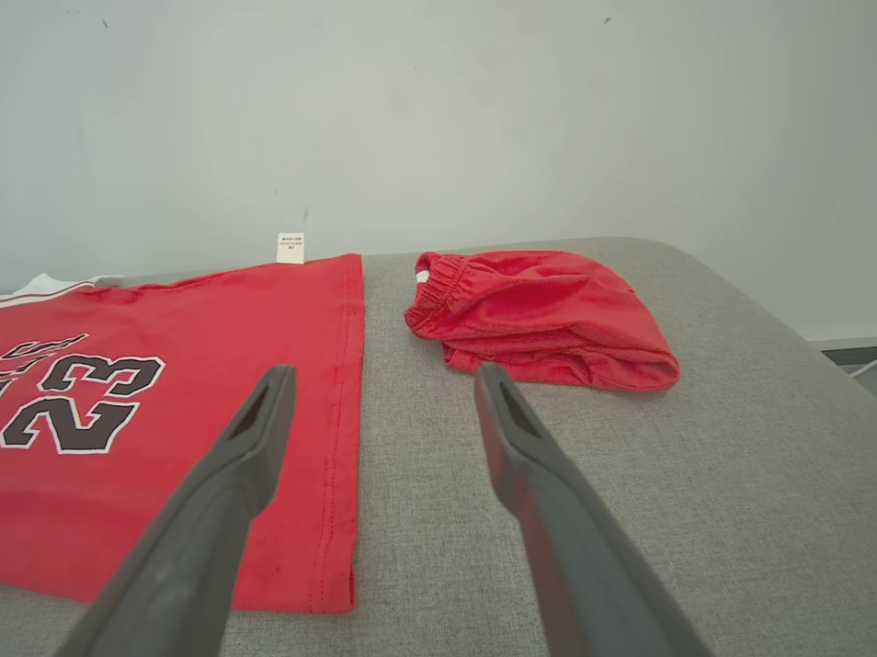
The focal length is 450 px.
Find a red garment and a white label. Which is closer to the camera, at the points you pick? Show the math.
Red garment: pixel (536, 311), depth ~ 28.0 cm
White label: pixel (291, 240), depth ~ 41.8 cm
Comparison: 28.0 < 41.8
Closer to the camera: red garment
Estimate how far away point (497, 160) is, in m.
0.574
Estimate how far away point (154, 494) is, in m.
0.229
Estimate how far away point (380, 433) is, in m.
0.258
